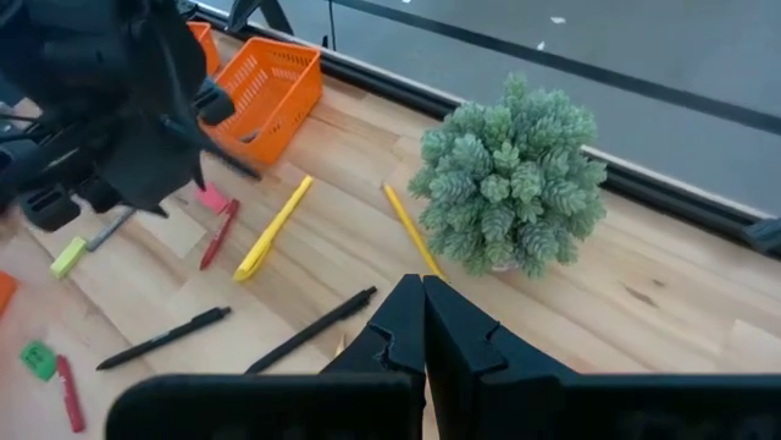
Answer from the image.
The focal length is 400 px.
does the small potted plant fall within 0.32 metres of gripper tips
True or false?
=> True.
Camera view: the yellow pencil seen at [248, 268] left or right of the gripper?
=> Left.
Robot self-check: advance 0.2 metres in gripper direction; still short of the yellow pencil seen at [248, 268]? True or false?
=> True.
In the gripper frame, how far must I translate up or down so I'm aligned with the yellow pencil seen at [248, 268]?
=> Down: 0.130 metres.
